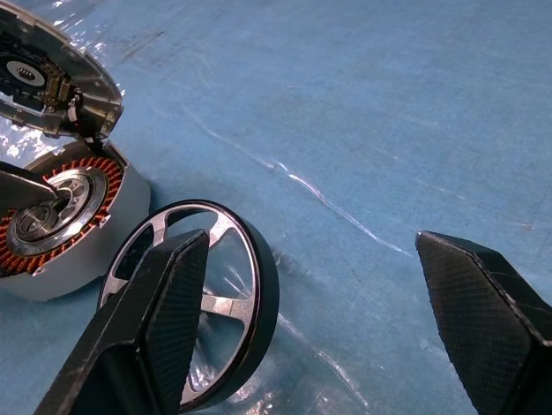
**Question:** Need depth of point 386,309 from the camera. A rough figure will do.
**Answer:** 145 millimetres, roughly.

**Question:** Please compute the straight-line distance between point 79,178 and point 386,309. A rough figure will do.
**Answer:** 175 millimetres or so.

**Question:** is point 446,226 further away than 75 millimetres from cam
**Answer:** Yes.

